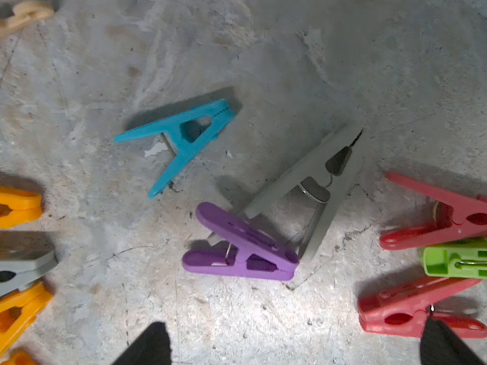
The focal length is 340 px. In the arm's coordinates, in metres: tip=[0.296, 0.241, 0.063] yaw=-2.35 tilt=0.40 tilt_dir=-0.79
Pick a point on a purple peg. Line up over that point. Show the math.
Purple peg: pixel (249, 255)
Spot straight below the gripper: (286, 271)
Offset right in the image ≈ -0.016 m
Offset up in the image ≈ 0.007 m
Image right, in the arm's axes = (cos(yaw), sin(yaw)) = (cos(-2.35), sin(-2.35)) = (-0.703, -0.711)
Image up, in the arm's axes = (-sin(yaw), cos(yaw)) = (0.711, -0.703)
Move = offset right × image right + offset up × image up = -0.016 × (-0.703, -0.711) + 0.007 × (0.711, -0.703) = (0.016, 0.006) m
Target = tip + move = (0.296, 0.241) + (0.016, 0.006) = (0.312, 0.247) m
Length of the move = √(0.016² + 0.006²) = 0.017 m
Lined up already (within 0.02 m)? 0.017 < 0.02, so yes
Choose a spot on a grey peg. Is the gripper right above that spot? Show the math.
Grey peg: pixel (4, 269)
Spot straight below the gripper: (286, 271)
Offset right in the image ≈ -0.115 m
Offset up in the image ≈ 0.001 m
Image right, in the arm's axes = (cos(yaw), sin(yaw)) = (cos(-2.35), sin(-2.35)) = (-0.703, -0.711)
Image up, in the arm's axes = (-sin(yaw), cos(yaw)) = (0.711, -0.703)
Move = offset right × image right + offset up × image up = -0.115 × (-0.703, -0.711) + 0.001 × (0.711, -0.703) = (0.082, 0.081) m
Target = tip + move = (0.296, 0.241) + (0.082, 0.081) = (0.378, 0.322) m
Length of the move = √(0.082² + 0.081²) = 0.115 m
Lined up (within 0.02 m)? 0.115 ≥ 0.02, so no
